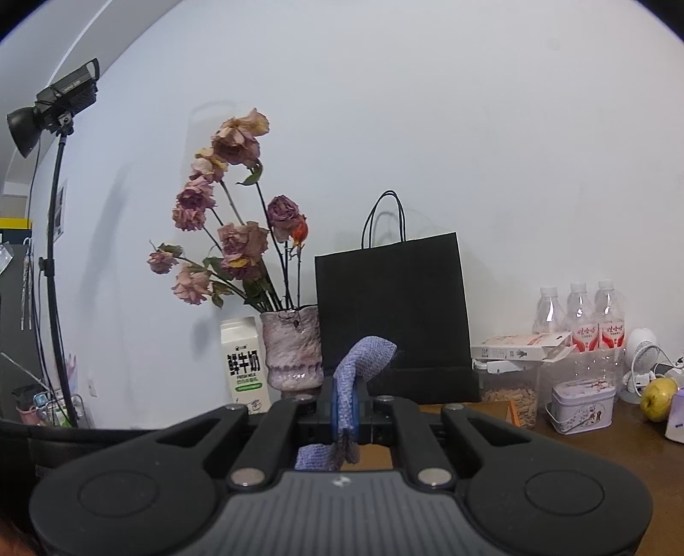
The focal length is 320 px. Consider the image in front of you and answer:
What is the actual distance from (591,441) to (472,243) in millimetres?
404

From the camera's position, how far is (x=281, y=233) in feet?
1.598

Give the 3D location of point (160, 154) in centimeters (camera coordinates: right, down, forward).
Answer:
(-61.8, -52.1, 85.7)

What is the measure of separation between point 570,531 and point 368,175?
25.82 inches

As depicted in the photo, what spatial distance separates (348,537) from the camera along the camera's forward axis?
40 millimetres

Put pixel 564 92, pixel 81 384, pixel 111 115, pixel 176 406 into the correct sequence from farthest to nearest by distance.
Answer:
pixel 81 384, pixel 111 115, pixel 176 406, pixel 564 92

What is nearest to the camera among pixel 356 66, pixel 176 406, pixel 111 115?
pixel 356 66

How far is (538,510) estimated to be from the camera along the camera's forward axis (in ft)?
0.130

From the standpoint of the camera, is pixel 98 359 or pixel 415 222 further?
pixel 98 359

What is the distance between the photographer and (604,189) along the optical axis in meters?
0.426

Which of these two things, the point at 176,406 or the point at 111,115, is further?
the point at 111,115

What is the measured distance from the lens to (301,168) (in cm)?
66.4

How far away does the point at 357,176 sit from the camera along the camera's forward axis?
0.618m

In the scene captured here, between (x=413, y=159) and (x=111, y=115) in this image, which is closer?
(x=413, y=159)

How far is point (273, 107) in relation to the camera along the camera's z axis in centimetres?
68.3

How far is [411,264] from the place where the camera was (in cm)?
48.2

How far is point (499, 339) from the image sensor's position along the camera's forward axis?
1.598 feet

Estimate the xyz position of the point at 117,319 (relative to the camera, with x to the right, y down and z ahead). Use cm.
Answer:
(-86.7, 4.4, 99.7)

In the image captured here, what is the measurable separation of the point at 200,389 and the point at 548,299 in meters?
0.892

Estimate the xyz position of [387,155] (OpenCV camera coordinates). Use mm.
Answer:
(91, -310, 590)

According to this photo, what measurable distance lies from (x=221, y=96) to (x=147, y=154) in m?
0.374

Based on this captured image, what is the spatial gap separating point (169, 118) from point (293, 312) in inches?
35.24

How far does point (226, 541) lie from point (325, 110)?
2.534ft
